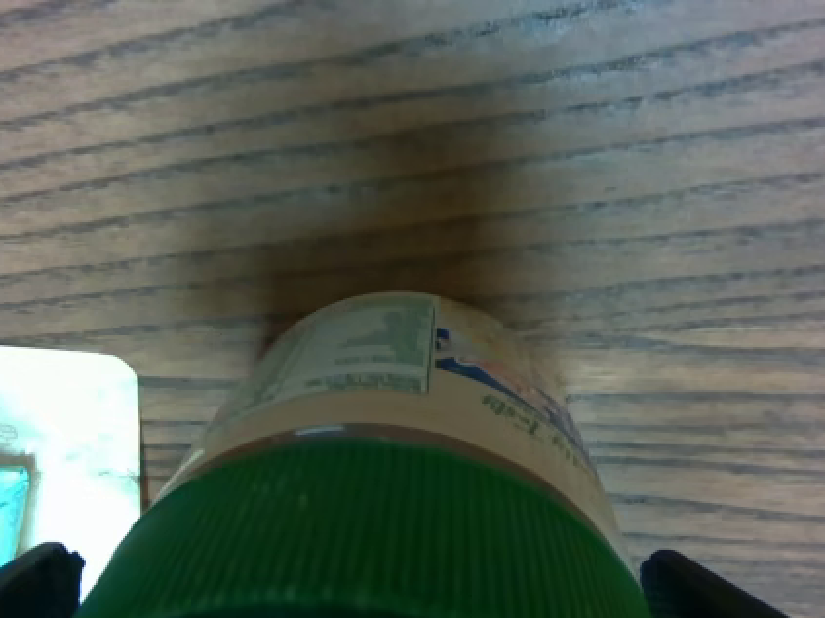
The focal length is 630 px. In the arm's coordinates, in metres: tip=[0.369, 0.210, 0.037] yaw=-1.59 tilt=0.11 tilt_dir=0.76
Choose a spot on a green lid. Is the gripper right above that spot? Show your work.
Green lid: at (359, 568)
Where the gripper would land: (388, 441)
Offset right in the image ~ 0.001 m
Offset up in the image ~ 0.029 m (measured parallel to the ground, though from here the point appears below the landing spot)
Image right, in the arm's axes = (cos(yaw), sin(yaw)) = (cos(-1.59), sin(-1.59)) = (-0.019, -1.000)
Image up, in the arm's axes = (-sin(yaw), cos(yaw)) = (1.000, -0.019)
Move = offset right * image right + offset up * image up = 0.001 * (-0.019, -1.000) + 0.029 * (1.000, -0.019) = (0.029, -0.002) m
New position = tip + move = (0.369, 0.210) + (0.029, -0.002) = (0.398, 0.208) m
Length of the move = sqrt(0.029**2 + (-0.002)**2) = 0.029 m
Lined up (within 0.02 m)? 0.029 >= 0.02, so no
